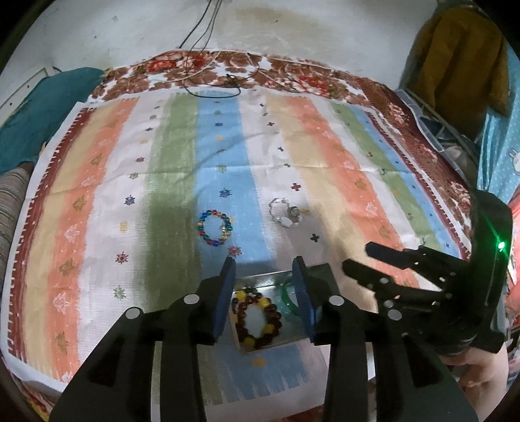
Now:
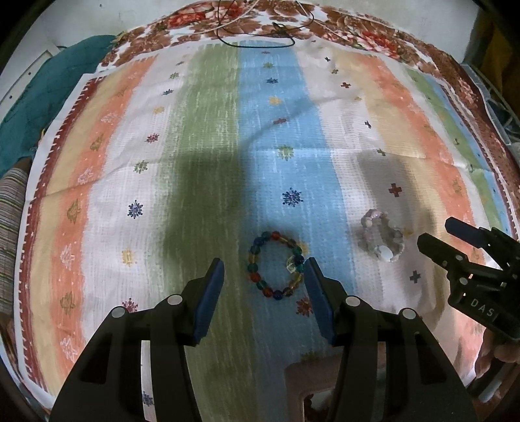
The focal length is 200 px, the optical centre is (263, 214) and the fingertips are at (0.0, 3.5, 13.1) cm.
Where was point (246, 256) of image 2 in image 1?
[197, 223]
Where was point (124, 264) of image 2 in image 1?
[120, 231]
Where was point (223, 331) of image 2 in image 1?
[182, 263]
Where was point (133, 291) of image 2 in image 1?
[124, 247]
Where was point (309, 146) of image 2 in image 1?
[237, 165]
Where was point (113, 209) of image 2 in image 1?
[114, 200]
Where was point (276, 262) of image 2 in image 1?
[214, 225]
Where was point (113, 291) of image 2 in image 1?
[109, 250]
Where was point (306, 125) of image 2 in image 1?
[237, 152]
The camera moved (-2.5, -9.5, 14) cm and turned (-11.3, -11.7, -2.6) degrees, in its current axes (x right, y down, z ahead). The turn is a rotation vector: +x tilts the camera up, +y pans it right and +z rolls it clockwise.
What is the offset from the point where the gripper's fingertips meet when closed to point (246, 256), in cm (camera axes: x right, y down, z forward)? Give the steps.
In image 1: (197, 223)
Lens distortion: small
Without the rotation = (197, 223) rotated by (11.3, 11.7, 2.6) degrees = (240, 182)
Shift in y = 182 - 256 = -74 px
Pixels from centre = 182 - 214 = -32 px
Depth = (focal length * move down - pixels from centre * move ahead) / shift = (200 * (-9.5) - (-32) * 14) / (-74) = (-1900 - (-448)) / (-74) = -1452 / (-74) = 19.6 cm
Right of the camera ≈ -1.7 cm
Down from the camera ≈ 4.3 cm
From the fingertips = (right, down, depth) - fingertips = (-1.7, 4.3, 19.6) - (0.0, 3.5, 13.1) = (-1.7, 0.8, 6.5) cm
Between the fingers? no
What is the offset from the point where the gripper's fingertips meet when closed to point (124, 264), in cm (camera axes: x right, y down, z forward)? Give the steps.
In image 1: (120, 231)
Lens distortion: too large to triangulate
Depth by eye ≈ 17.8 cm
Right of the camera ≈ -15.4 cm
Down from the camera ≈ 5.6 cm
From the fingertips = (right, down, depth) - fingertips = (-15.4, 5.6, 17.8) - (0.0, 3.5, 13.1) = (-15.4, 2.1, 4.7) cm
Between the fingers? no
